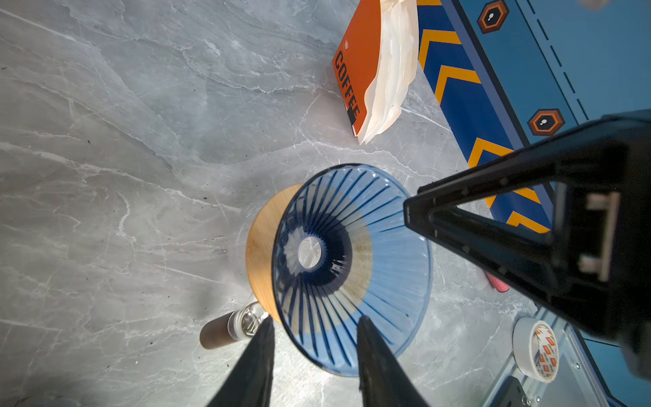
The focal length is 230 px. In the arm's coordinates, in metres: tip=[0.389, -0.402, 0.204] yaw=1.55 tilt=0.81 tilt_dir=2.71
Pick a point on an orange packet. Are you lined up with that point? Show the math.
Orange packet: at (355, 63)
Spot straight below the gripper: (250, 289)
Error right in the picture ~ 0.112 m
Error up in the picture ~ 0.275 m
Picture right, in the arm's axes = (cos(yaw), sin(yaw)) = (cos(1.55), sin(1.55)) = (0.021, 1.000)
Picture up, in the arm's axes = (-sin(yaw), cos(yaw)) = (-1.000, 0.021)
Move = error right * picture right + error up * picture up = 0.112 * (0.021, 1.000) + 0.275 * (-1.000, 0.021) = (-0.273, 0.118) m
Goal = tip + move = (0.389, -0.402) + (-0.273, 0.118) = (0.116, -0.284) m
Distance to move = sqrt((-0.273)**2 + 0.118**2) = 0.297 m
Lined up (within 0.02 m)? 0.297 >= 0.02, so no
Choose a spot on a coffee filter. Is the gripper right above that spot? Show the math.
Coffee filter: at (389, 70)
Spot straight below the gripper: (250, 289)
Error right in the picture ~ 0.133 m
Error up in the picture ~ 0.238 m
Picture right, in the arm's axes = (cos(yaw), sin(yaw)) = (cos(1.55), sin(1.55)) = (0.021, 1.000)
Picture up, in the arm's axes = (-sin(yaw), cos(yaw)) = (-1.000, 0.021)
Move = error right * picture right + error up * picture up = 0.133 * (0.021, 1.000) + 0.238 * (-1.000, 0.021) = (-0.235, 0.138) m
Goal = tip + move = (0.389, -0.402) + (-0.235, 0.138) = (0.154, -0.264) m
Distance to move = sqrt((-0.235)**2 + 0.138**2) = 0.273 m
Lined up (within 0.02 m)? 0.273 >= 0.02, so no
